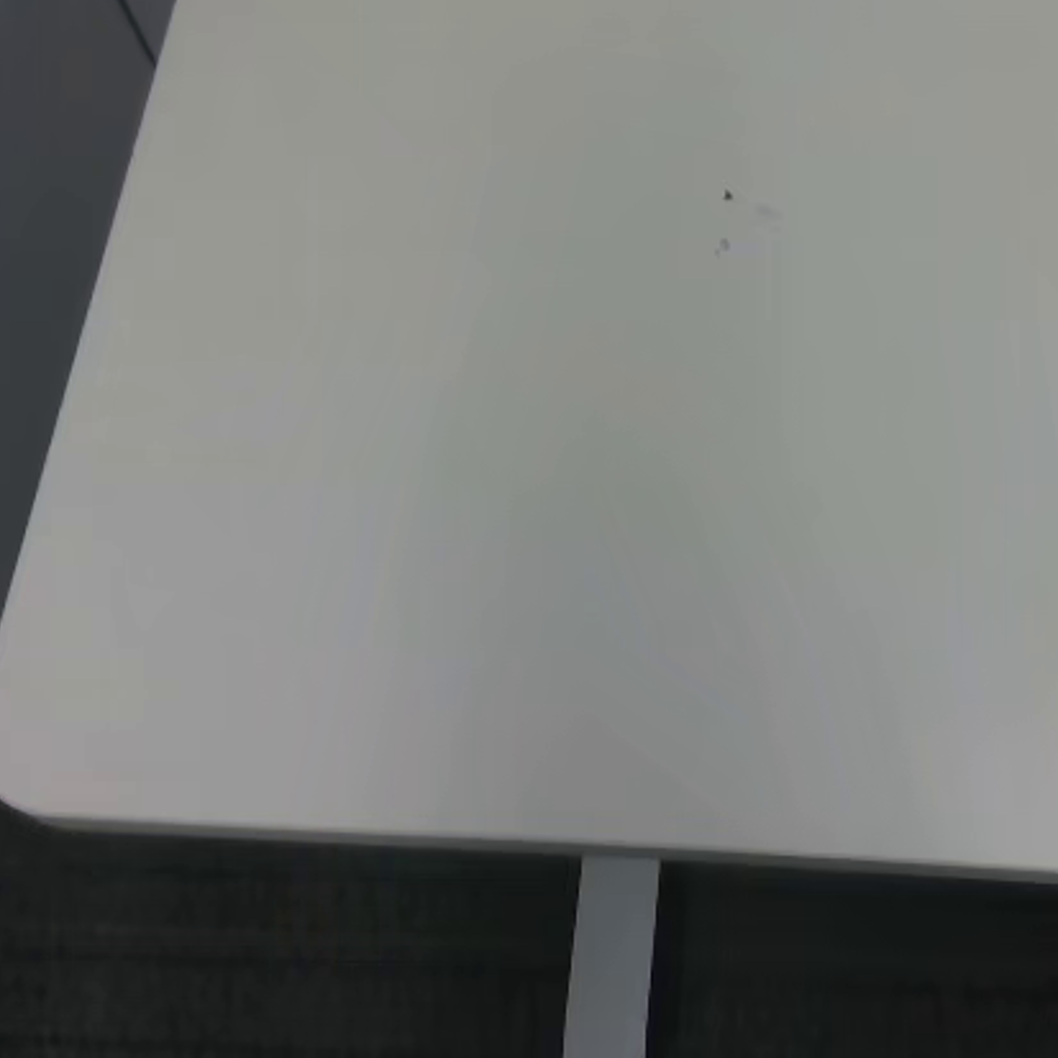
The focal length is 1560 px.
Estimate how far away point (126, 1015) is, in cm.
119.1
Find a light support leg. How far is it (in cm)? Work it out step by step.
Location: (610, 961)
Edges: (573, 955), (652, 962)
Size in pixels = sqrt((652 - 573)^2 + (962 - 955)^2) = 79 px
Physical size: about 6.0 cm
Distance from the camera = focal length * physical size / size in pixels = 1560 * 6.0 / 79 = 118.5 cm
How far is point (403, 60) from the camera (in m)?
0.595
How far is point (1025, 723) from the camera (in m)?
0.480
